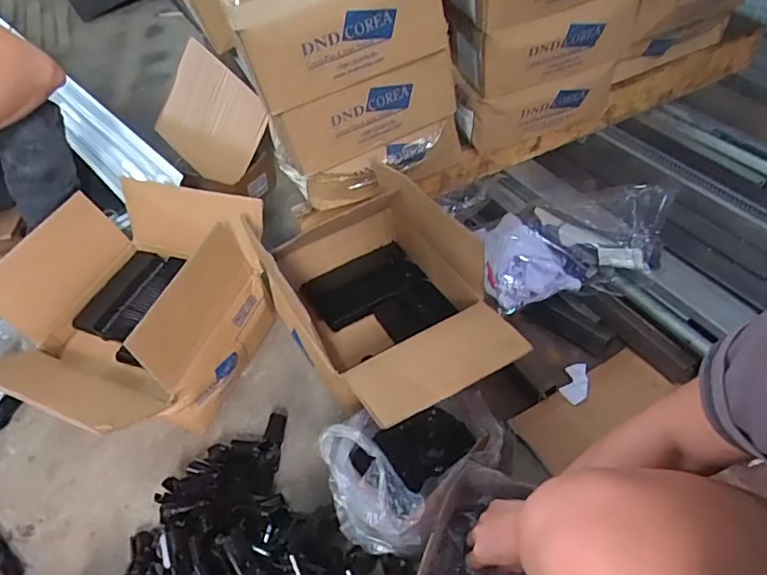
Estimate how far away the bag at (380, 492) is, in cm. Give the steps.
Opposite edges: (327, 427), (412, 555)
Real size ≈ 22.2 cm
Size in pixels = sqrt((412 - 327)^2 + (555 - 427)^2) = 154 px
Focal length ≈ 530 px
Distance = focal length * real size / size in pixels = 530 * 22.2 / 154 = 76.4 cm
